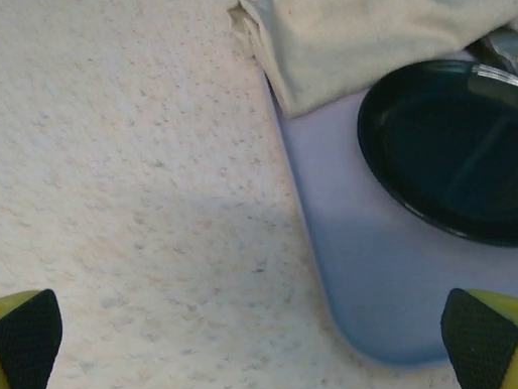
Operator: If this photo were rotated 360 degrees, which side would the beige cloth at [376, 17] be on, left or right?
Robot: Right.
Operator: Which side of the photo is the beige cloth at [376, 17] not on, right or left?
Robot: Left.
